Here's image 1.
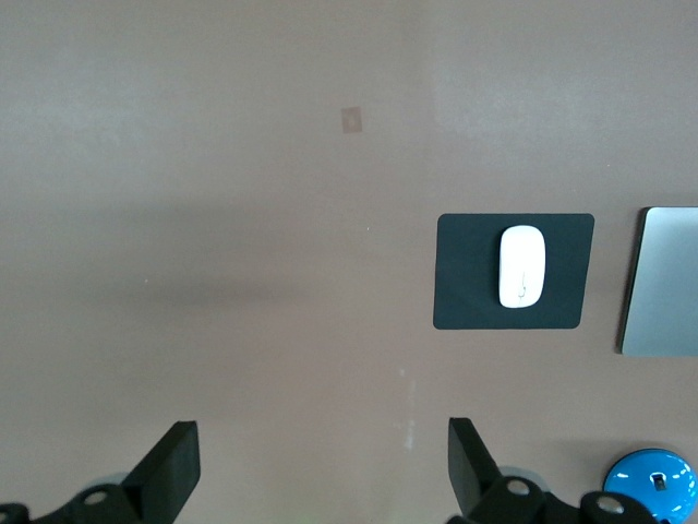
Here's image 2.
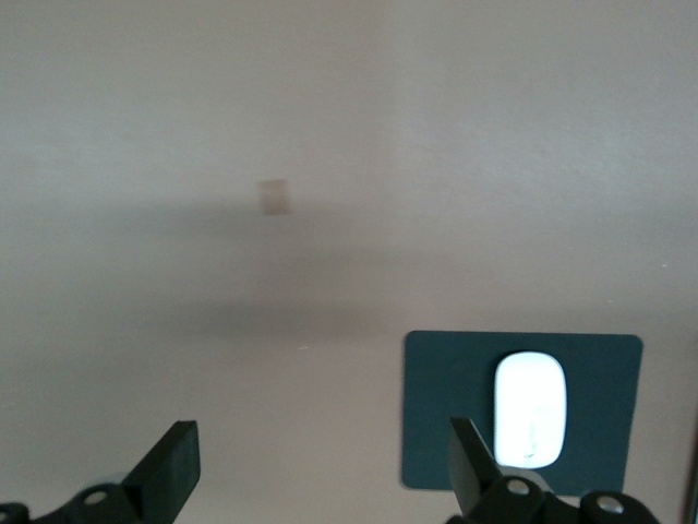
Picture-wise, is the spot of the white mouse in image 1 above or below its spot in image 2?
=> Above
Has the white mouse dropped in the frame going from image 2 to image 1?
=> No
